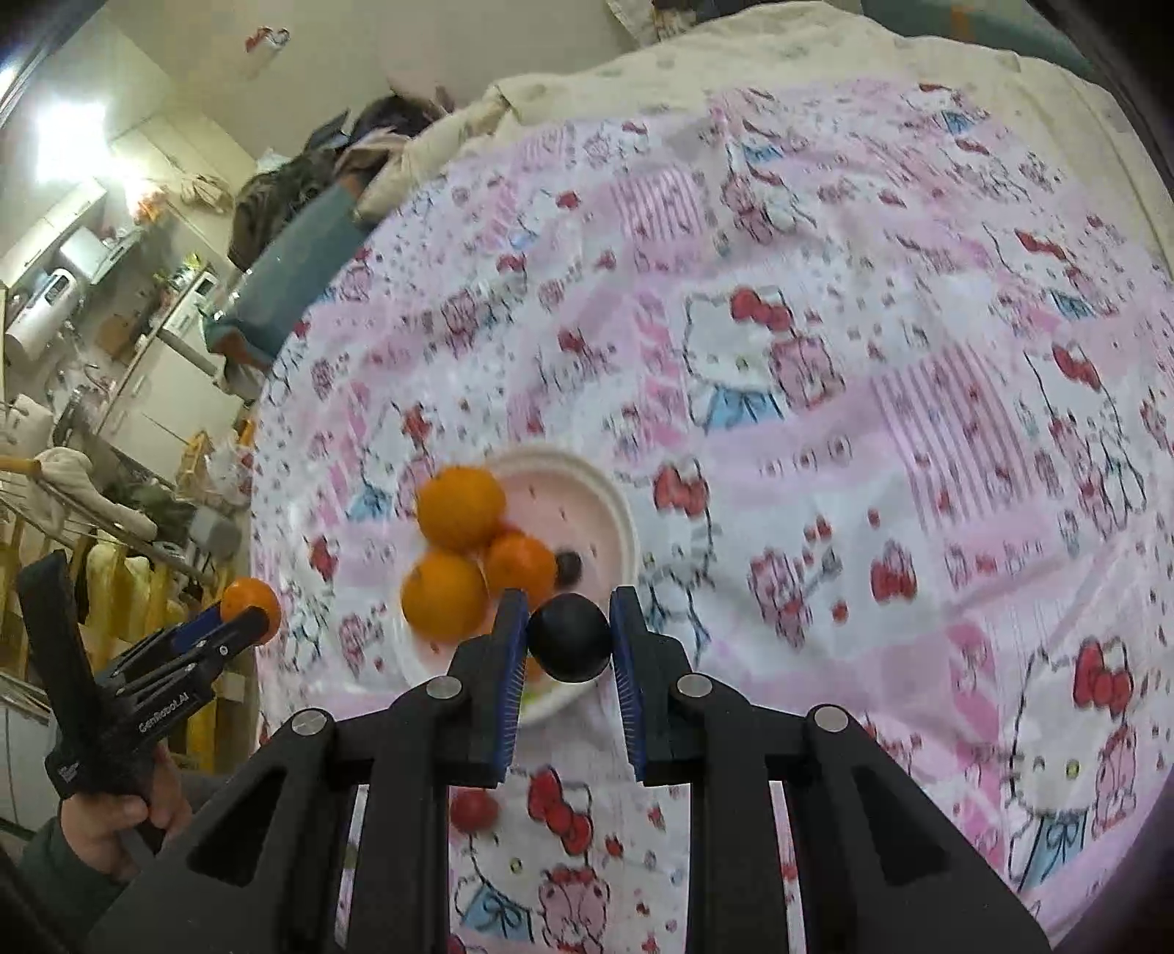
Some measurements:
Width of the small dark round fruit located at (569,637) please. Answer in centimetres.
roughly 2.3 cm
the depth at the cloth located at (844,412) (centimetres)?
roughly 23.2 cm
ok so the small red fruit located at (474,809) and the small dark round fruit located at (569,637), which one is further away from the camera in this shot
the small red fruit
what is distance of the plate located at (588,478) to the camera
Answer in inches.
roughly 11.7 in
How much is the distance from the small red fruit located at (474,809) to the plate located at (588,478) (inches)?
roughly 9.0 in
